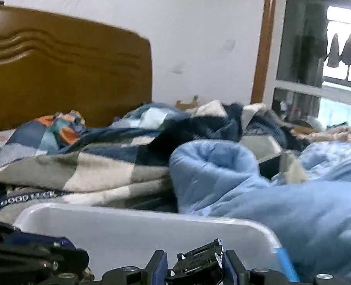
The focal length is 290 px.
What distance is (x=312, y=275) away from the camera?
292 mm

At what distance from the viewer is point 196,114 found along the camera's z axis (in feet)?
2.24

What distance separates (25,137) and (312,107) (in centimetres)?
222.2

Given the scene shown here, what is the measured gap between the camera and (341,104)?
218.1 cm

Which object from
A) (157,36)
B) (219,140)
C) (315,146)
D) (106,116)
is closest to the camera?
(315,146)

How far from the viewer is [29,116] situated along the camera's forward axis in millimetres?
1195

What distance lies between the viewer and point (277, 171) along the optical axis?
65.5cm

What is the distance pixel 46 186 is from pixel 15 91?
77.5 cm

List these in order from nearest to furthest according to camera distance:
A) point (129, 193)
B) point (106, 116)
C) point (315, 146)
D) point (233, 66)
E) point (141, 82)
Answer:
point (315, 146)
point (129, 193)
point (106, 116)
point (141, 82)
point (233, 66)

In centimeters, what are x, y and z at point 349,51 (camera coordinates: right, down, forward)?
(144.5, -83.8, 206.8)

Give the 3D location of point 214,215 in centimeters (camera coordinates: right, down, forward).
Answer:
(5.9, 11.1, 43.2)

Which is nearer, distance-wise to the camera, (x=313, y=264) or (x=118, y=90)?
(x=313, y=264)

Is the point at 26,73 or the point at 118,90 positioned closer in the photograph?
the point at 26,73

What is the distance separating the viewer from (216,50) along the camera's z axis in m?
2.35

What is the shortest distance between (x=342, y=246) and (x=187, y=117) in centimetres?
47.3

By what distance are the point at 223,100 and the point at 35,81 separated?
157.5cm

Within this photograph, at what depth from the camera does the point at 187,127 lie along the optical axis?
2.160 ft

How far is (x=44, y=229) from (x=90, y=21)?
4.577ft

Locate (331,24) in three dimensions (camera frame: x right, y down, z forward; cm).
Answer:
(129.8, -106.7, 209.6)

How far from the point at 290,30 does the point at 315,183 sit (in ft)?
7.58

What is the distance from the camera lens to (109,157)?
63.1cm

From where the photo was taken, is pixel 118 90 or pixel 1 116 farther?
pixel 118 90

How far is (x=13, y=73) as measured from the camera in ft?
3.63
